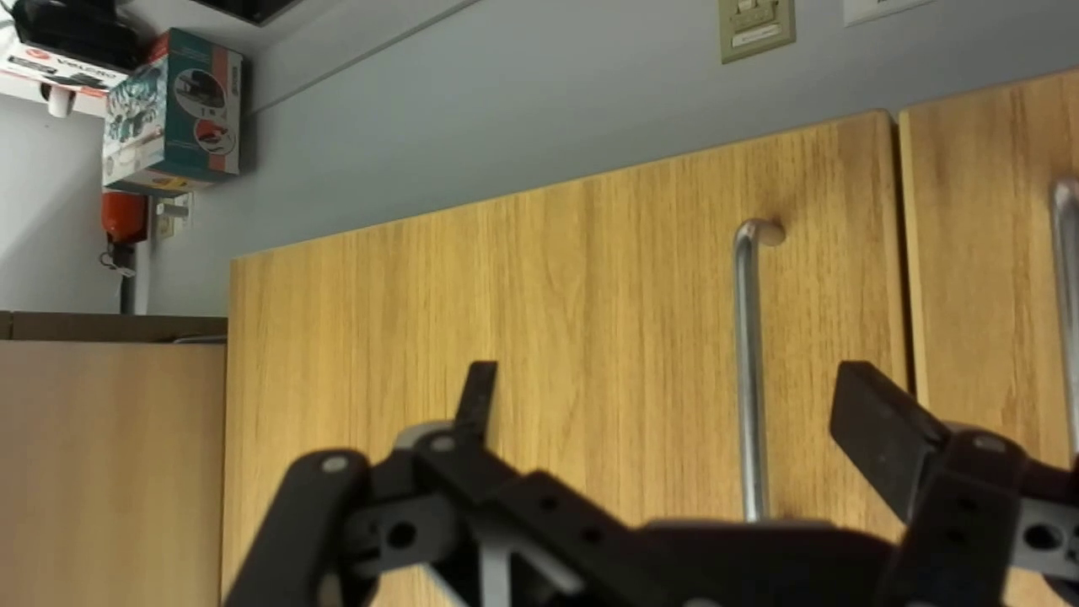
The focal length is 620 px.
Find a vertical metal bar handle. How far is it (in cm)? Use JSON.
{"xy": [759, 233], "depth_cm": 20.4}
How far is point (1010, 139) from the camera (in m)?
0.182
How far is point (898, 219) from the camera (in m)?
0.204
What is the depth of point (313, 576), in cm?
8.4
